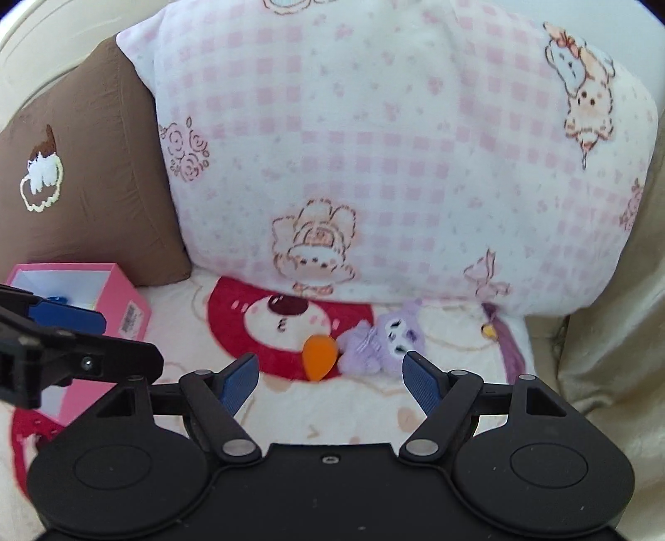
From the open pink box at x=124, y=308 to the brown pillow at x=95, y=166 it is 18.7 centimetres.
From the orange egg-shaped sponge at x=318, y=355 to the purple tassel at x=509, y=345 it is 24.6 centimetres.
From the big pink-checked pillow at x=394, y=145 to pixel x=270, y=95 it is 12.5 centimetres.
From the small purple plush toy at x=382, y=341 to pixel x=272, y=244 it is 16.7 centimetres.
